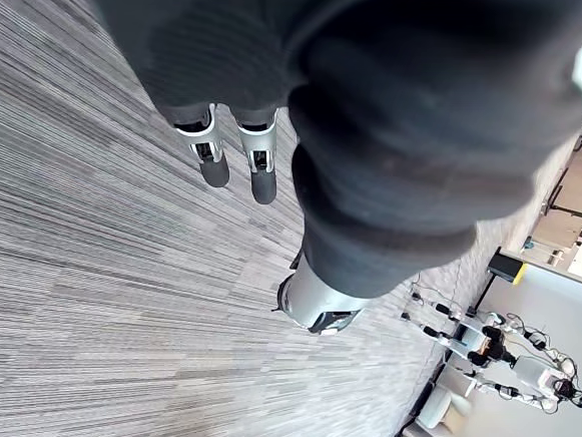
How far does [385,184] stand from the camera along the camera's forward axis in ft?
0.228

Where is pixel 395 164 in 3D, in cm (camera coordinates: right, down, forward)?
(2.3, -1.1, 6.7)

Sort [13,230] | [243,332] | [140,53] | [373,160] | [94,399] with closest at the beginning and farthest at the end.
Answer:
[373,160], [140,53], [13,230], [94,399], [243,332]

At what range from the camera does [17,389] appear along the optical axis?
2.098ft

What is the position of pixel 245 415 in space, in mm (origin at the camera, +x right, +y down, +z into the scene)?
(-202, 879, 1323)

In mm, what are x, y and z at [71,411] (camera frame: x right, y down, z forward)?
(-540, 476, 742)

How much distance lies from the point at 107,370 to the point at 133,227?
1.284 ft

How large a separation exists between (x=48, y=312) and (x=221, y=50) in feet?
2.502

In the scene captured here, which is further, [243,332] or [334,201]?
[243,332]

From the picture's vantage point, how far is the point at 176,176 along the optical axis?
2.350ft

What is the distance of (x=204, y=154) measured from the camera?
155 mm

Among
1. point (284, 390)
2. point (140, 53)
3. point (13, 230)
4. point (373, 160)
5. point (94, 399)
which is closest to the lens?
point (373, 160)

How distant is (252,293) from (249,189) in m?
0.384

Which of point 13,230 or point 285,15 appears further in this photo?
point 13,230

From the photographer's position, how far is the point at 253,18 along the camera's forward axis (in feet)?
0.249

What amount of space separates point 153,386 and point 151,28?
3.447ft

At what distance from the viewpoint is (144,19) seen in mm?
79

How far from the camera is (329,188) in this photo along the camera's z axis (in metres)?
0.081

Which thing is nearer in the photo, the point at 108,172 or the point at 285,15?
the point at 285,15

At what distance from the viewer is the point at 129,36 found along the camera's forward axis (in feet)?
0.277

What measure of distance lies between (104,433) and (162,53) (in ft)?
3.599

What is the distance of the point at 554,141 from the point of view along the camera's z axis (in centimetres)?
6.0

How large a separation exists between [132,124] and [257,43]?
0.630 metres
